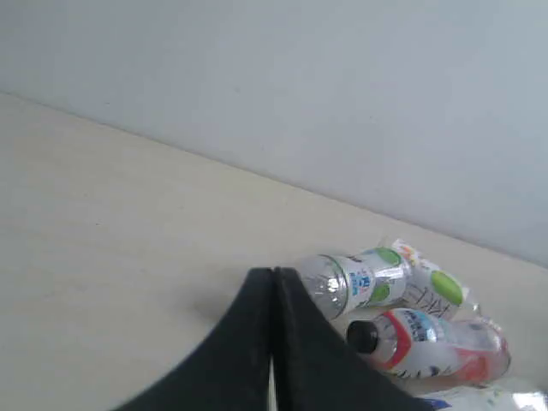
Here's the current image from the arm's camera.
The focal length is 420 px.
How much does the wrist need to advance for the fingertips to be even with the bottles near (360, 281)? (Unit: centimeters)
29.1 cm

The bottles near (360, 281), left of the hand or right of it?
Right

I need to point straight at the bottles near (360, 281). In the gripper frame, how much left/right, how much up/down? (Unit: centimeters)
Right by 9.3 cm and down by 18.5 cm

